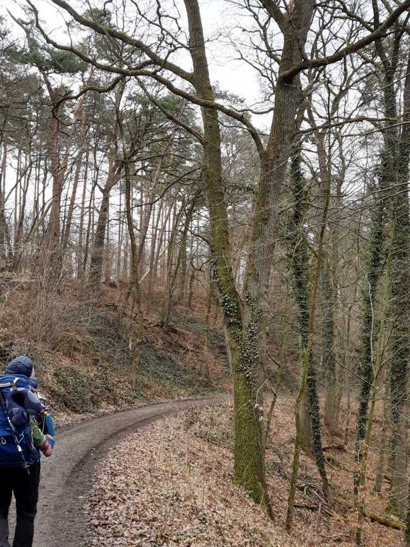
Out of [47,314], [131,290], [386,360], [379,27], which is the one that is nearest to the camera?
[379,27]

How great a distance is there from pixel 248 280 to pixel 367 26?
5451 millimetres

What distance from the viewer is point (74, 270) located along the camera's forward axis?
26266mm

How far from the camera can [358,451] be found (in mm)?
11744

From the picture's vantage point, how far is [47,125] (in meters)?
22.3

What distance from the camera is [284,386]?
3217cm

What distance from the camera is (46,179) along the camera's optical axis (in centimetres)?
2121

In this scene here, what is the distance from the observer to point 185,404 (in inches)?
837

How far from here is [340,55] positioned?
791 centimetres

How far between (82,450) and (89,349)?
1155cm

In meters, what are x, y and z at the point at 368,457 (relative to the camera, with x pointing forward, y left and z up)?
(9.81, -3.15, -3.57)

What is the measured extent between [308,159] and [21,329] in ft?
36.9

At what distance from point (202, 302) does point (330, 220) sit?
1310 inches

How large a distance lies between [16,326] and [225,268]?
1028 centimetres

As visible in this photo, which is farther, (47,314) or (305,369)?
(47,314)

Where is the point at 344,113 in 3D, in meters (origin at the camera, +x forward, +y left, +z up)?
(10.12, -2.62, 3.01)

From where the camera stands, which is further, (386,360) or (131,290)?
(131,290)

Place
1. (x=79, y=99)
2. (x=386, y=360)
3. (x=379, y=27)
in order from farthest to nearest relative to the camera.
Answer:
(x=79, y=99) → (x=386, y=360) → (x=379, y=27)

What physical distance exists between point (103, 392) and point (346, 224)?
13444 millimetres

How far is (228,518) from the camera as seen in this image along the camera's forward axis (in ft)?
25.3

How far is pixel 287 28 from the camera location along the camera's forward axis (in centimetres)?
938

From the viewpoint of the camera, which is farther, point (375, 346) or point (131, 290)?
point (131, 290)

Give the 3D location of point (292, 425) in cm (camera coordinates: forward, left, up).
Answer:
(2238, -384, -675)
